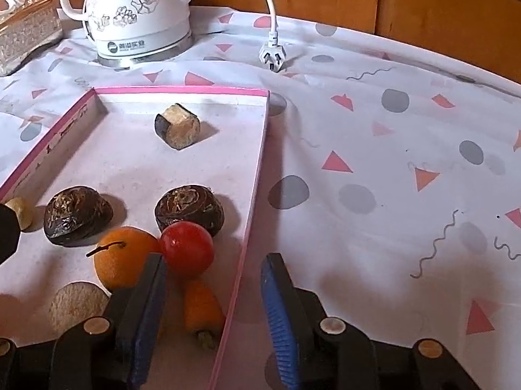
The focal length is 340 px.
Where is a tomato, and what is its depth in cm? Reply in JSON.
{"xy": [186, 243], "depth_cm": 16.6}
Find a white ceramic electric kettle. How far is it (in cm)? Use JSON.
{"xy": [137, 12], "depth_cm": 38.8}
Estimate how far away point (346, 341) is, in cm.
6.9
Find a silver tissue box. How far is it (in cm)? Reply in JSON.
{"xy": [1, 44], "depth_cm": 47.2}
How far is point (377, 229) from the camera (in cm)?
21.1
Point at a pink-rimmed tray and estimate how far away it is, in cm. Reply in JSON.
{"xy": [104, 144], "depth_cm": 29.6}
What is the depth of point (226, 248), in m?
0.204
